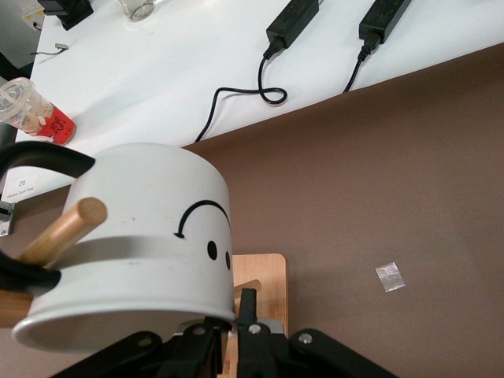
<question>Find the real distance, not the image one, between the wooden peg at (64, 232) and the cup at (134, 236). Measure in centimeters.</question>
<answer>The distance is about 2.6 cm.</answer>
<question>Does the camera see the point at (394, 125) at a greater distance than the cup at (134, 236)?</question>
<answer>yes</answer>
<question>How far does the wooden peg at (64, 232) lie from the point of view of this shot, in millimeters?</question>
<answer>Around 103 mm.</answer>
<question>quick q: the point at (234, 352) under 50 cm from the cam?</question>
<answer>yes</answer>
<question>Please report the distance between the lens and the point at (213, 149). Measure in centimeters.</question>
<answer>The point at (213, 149) sits about 51.5 cm away.</answer>
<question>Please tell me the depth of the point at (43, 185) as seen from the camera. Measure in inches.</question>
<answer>23.5 in from the camera.</answer>
